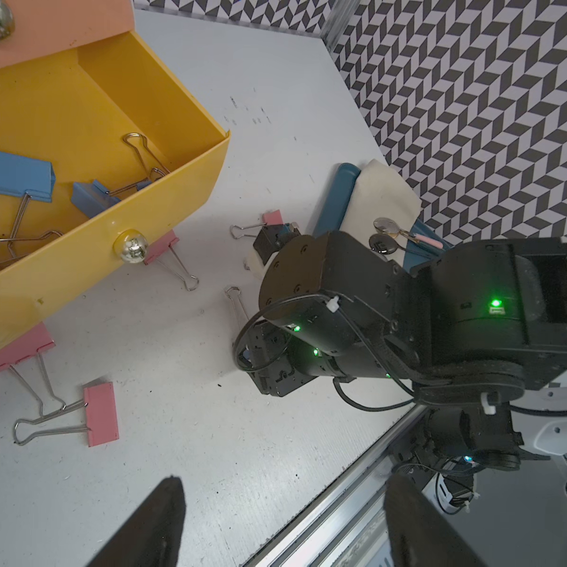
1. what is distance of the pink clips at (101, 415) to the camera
30.0 centimetres
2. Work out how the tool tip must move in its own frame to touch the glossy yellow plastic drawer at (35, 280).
13.4 centimetres to the left, then 1.8 centimetres up, then 10.5 centimetres forward
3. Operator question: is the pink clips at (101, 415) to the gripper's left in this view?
yes
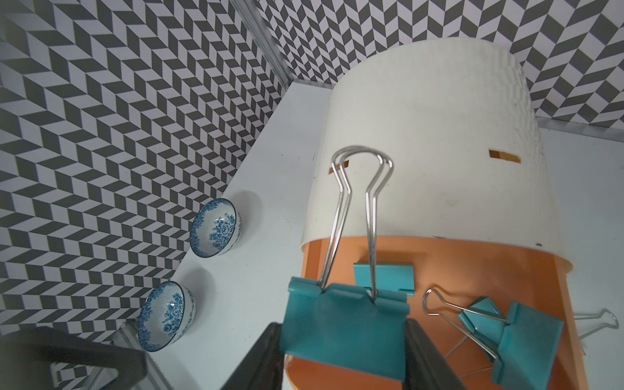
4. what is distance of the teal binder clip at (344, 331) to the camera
7.9 centimetres
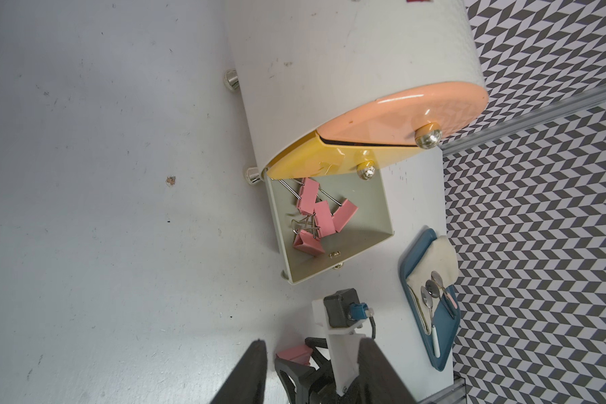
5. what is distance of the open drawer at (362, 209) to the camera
38.3 centimetres
